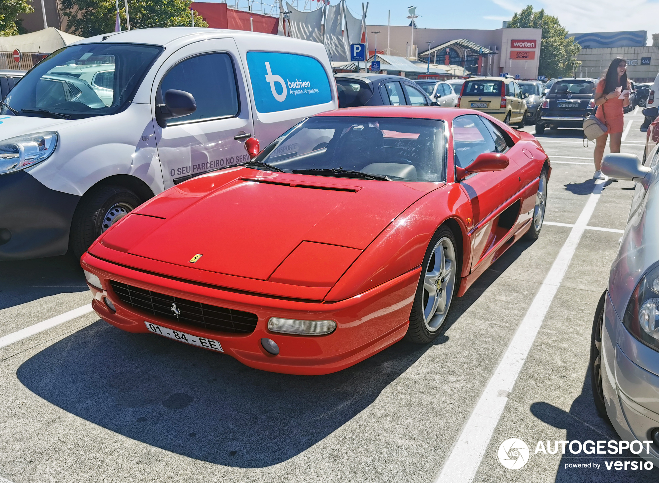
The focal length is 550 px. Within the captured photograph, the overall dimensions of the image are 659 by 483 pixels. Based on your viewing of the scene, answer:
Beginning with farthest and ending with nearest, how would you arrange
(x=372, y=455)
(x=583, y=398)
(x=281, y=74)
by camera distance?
(x=281, y=74)
(x=583, y=398)
(x=372, y=455)

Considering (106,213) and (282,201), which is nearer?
(282,201)

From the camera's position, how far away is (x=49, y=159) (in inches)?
151

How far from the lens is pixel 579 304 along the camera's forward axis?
380cm

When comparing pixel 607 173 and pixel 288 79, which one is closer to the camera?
pixel 607 173

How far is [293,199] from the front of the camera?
3.10 m

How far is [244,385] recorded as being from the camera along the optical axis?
9.02 ft

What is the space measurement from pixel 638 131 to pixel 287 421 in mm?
18073

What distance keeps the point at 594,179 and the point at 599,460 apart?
23.7 feet

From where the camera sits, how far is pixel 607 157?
3.12 meters

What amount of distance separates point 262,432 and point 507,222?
263cm

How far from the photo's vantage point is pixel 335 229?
274 centimetres

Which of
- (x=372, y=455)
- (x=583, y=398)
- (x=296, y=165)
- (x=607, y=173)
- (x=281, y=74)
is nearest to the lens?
(x=372, y=455)

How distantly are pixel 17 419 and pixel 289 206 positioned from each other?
1635mm

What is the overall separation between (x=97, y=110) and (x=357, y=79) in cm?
475

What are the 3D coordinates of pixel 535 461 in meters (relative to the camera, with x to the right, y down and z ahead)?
(0.83, 0.89, 2.21)

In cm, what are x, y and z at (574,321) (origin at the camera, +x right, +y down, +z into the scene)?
(158, 51, 353)

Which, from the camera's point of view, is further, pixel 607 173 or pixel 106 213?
pixel 106 213

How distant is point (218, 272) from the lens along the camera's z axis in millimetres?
2523

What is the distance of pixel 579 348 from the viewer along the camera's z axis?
3160mm

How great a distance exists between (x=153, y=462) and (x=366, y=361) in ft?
4.08

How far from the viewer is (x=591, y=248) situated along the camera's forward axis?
508 centimetres

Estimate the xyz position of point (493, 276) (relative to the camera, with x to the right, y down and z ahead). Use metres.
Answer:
(1.31, 0.28, 4.38)
